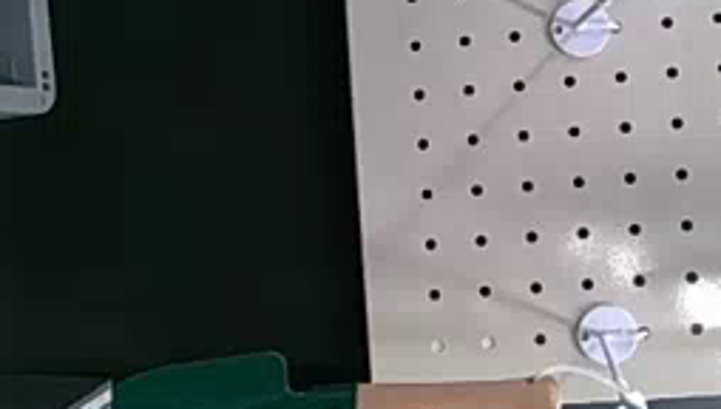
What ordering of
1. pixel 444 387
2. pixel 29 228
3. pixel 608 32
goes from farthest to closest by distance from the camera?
pixel 29 228
pixel 608 32
pixel 444 387

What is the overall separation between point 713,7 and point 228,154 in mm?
303

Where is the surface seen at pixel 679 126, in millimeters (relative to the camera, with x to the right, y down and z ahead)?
(181, -44, 330)

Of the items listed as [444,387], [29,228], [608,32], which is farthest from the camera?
[29,228]

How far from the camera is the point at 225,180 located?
0.398 meters

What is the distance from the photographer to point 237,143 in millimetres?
396

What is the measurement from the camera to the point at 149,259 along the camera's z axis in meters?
0.409

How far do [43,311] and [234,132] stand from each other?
0.172 metres

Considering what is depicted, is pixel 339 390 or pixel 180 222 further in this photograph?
pixel 180 222

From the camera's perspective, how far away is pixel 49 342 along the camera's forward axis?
422 mm

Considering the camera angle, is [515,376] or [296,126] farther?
[296,126]

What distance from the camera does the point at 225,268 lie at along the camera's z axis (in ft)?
1.315

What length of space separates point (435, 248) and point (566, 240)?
0.074 meters

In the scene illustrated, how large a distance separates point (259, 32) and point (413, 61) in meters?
0.105

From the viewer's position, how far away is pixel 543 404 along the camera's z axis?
0.266 meters

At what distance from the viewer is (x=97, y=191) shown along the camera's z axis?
16.23 inches

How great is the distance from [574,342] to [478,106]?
5.67 inches

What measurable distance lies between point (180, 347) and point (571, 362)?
0.242 m

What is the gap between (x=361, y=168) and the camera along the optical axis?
35.9 centimetres

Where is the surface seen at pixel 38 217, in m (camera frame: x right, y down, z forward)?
(-0.209, 0.007, 0.419)

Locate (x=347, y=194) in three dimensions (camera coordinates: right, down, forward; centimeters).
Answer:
(-0.7, -0.7, 38.6)

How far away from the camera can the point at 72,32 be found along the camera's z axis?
1.352 feet

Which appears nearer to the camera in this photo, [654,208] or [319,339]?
[654,208]
